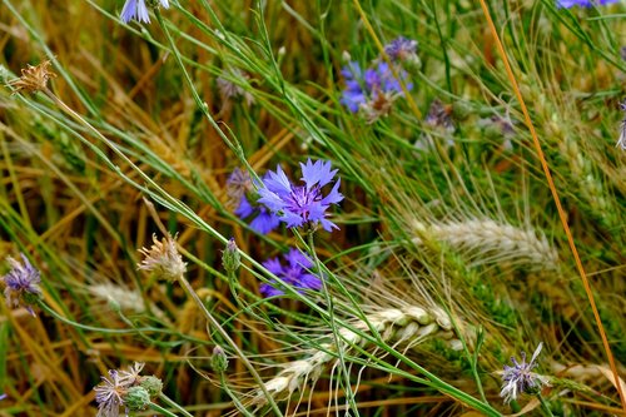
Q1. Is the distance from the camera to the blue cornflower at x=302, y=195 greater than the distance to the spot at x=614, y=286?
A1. no

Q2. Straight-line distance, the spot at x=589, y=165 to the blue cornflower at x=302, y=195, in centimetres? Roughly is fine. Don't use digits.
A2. twenty-six centimetres

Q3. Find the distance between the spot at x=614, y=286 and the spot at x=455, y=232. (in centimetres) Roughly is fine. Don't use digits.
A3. thirteen centimetres

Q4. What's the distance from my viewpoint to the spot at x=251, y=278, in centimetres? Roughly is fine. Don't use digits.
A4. one hundred five centimetres

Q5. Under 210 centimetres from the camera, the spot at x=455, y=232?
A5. yes

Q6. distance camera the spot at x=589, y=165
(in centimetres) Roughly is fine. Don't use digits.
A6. ninety-one centimetres

